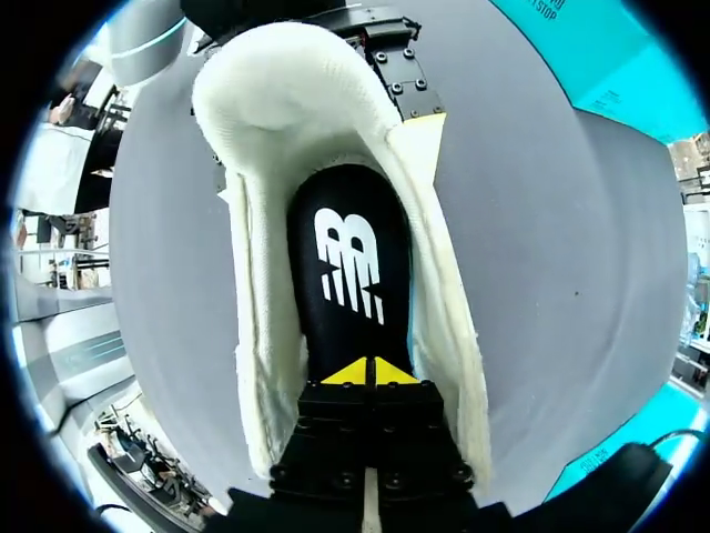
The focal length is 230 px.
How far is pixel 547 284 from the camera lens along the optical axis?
13.4cm

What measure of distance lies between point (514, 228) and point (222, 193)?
173 millimetres

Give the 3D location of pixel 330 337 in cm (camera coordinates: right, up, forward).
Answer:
(-2.2, -3.2, 11.4)

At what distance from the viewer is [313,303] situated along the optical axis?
11.5 cm

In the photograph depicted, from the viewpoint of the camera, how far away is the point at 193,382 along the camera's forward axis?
0.593 feet

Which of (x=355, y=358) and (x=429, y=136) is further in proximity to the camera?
(x=355, y=358)

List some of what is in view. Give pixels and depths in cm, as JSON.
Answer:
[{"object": "black insole", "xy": [350, 268], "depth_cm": 11.1}]

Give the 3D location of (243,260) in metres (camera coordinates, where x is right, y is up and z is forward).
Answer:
(-0.044, 0.004, 0.070)

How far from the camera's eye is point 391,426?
0.067 meters

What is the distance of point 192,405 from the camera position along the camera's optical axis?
187mm

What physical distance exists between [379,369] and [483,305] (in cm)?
8.5

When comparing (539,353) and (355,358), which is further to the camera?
(539,353)

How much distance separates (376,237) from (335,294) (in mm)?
34

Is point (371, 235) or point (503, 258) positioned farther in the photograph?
point (503, 258)

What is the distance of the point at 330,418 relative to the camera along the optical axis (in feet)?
0.231

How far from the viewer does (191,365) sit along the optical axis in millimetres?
178

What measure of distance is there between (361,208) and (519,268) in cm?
11.2

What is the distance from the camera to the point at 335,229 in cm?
10.9
